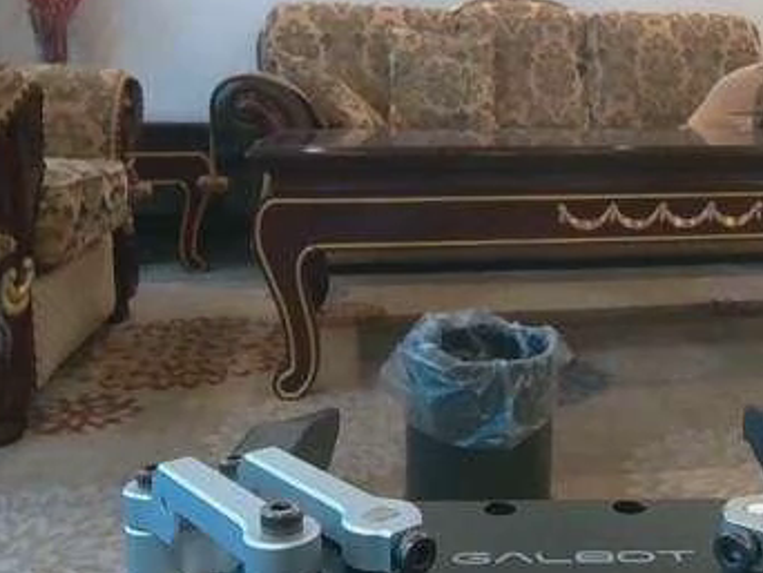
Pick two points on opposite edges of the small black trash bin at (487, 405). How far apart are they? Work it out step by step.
Actual size ~ 21.1 cm
Edge pixels: (404, 405), (554, 405)
Apparent size = 554 - 404 = 150 px
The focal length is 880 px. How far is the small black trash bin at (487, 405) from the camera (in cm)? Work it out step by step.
Distance = focal length * actual size / apparent size = 880 * 21.1 / 150 = 123.8 cm
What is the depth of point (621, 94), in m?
3.637
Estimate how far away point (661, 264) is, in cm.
304.2
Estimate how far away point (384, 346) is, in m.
2.170
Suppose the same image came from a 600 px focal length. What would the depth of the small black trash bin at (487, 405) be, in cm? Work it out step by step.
Distance = focal length * actual size / apparent size = 600 * 21.1 / 150 = 84.4 cm
